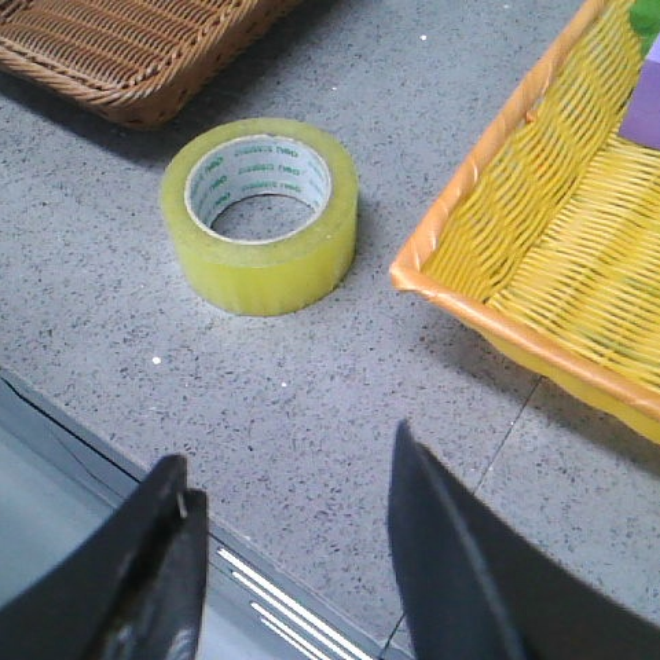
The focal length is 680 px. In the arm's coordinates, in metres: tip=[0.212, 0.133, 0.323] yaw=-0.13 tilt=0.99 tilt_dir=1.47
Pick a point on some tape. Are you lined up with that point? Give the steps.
Tape: at (246, 158)
Where the gripper would land if it went straight down: below the image
Error right in the image ≈ -0.033 m
Error up in the image ≈ 0.275 m
Image right, in the arm's axes = (cos(yaw), sin(yaw)) = (cos(-0.13), sin(-0.13)) = (0.992, -0.130)
Image up, in the arm's axes = (-sin(yaw), cos(yaw)) = (0.130, 0.992)
Move = error right × image right + error up × image up = -0.033 × (0.992, -0.130) + 0.275 × (0.130, 0.992) = (0.003, 0.277) m
New position = tip + move = (0.212, 0.133) + (0.003, 0.277) = (0.215, 0.410) m
Length of the move = √(0.003² + 0.277²) = 0.277 m
Lined up (within 0.02 m)? 0.277 ≥ 0.02, so no
